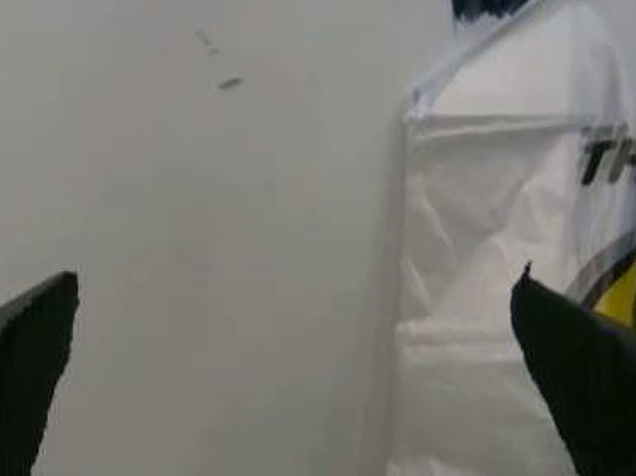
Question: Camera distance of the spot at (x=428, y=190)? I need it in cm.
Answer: That's 32.4 cm.

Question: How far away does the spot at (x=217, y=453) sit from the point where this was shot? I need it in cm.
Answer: That's 32.9 cm.

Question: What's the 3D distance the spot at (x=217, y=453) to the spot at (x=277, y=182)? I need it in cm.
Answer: approx 13.0 cm

